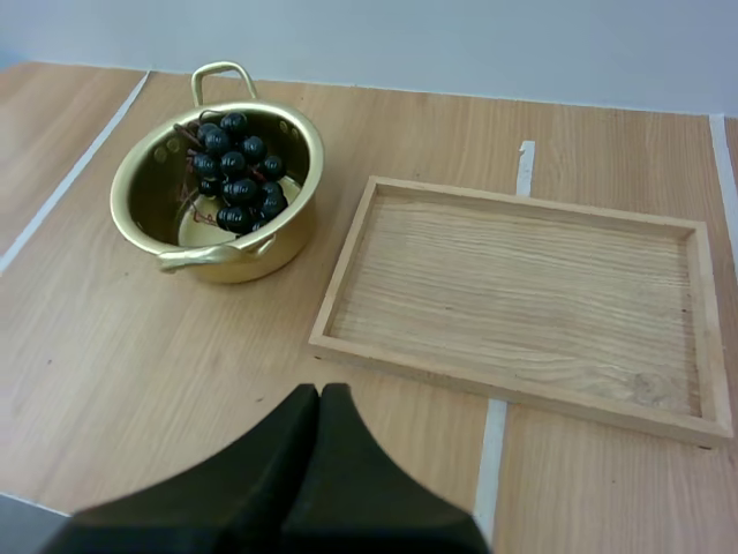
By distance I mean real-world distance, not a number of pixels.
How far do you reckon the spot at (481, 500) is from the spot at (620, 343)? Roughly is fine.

about 6 inches

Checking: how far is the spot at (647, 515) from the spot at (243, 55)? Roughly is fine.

about 21 inches

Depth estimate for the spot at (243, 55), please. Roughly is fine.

about 19 inches

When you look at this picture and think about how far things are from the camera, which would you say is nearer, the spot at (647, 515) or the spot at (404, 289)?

the spot at (647, 515)

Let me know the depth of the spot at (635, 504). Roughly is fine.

about 10 inches

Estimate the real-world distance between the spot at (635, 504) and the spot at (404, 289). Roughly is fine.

about 8 inches

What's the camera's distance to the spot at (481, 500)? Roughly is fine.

about 11 inches

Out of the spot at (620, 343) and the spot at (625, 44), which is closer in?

the spot at (620, 343)

